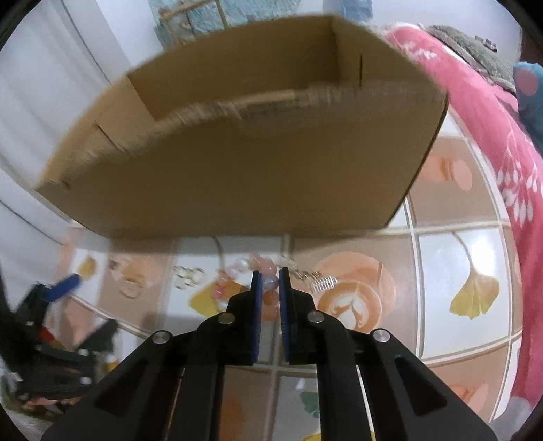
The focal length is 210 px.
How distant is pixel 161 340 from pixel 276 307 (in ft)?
0.285

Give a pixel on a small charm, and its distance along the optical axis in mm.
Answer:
[319,282], 140 mm

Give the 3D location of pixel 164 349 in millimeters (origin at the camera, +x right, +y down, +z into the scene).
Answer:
(-38, 46, 59)

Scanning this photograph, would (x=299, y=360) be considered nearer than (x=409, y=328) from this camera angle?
Yes

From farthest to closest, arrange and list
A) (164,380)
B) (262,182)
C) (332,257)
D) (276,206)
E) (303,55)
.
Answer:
(303,55) → (332,257) → (276,206) → (262,182) → (164,380)

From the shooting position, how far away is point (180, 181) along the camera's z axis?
101 millimetres

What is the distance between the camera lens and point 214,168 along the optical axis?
9.3cm

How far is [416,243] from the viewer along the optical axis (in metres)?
0.134

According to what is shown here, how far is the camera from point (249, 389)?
111 millimetres

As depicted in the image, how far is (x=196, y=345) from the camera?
6.3cm

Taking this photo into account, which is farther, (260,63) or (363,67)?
(260,63)

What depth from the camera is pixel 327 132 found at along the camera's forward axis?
0.238 ft

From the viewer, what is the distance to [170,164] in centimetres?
8.9

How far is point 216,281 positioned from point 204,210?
0.191 ft

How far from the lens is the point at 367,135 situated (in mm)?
71

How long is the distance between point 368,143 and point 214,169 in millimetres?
67

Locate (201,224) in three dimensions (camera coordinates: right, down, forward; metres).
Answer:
(-0.050, 0.003, 0.149)

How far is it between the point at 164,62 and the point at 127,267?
263mm
